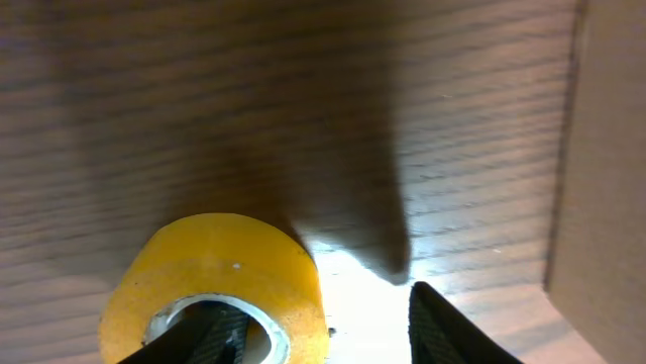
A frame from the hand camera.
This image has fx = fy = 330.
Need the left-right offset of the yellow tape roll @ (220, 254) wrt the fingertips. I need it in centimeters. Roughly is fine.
left: 2 cm

